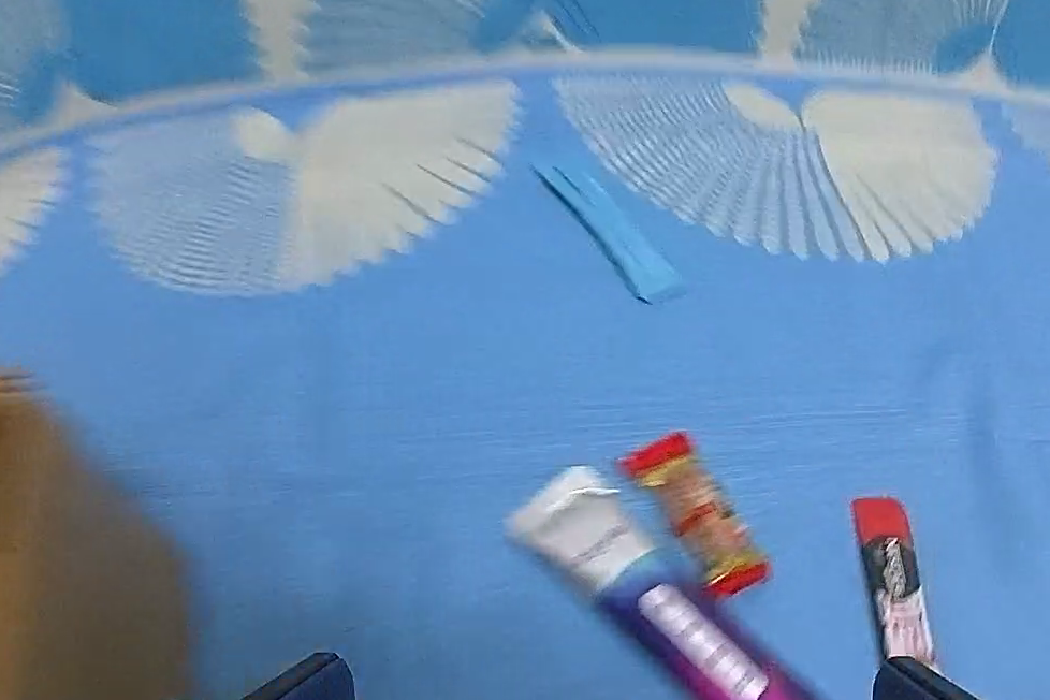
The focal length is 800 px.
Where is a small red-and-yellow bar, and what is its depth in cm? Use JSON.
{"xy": [695, 525], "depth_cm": 30.4}
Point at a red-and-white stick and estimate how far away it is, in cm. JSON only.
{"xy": [899, 589], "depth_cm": 29.8}
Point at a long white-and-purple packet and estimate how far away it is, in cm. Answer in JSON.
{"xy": [695, 642], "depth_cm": 28.1}
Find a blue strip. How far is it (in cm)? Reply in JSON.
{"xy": [609, 235], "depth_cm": 38.0}
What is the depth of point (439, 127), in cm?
41.3
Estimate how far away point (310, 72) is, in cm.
40.4
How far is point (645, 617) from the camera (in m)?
0.29
